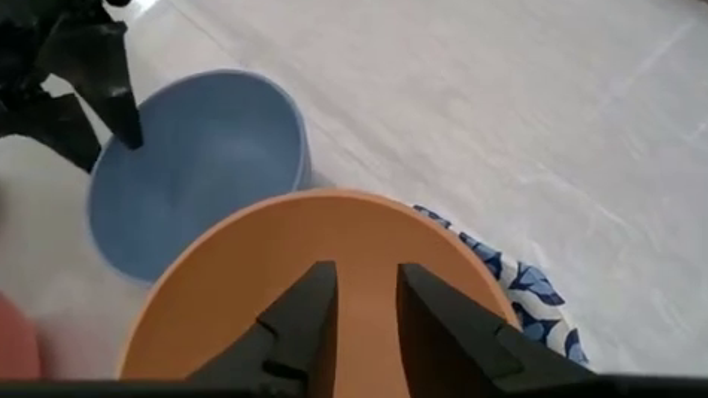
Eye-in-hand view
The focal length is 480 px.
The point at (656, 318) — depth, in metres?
about 0.248 metres
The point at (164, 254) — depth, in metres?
about 0.312 metres
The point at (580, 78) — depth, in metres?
about 0.321 metres
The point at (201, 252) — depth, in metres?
about 0.199 metres
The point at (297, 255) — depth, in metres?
about 0.217 metres
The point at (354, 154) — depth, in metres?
about 0.331 metres
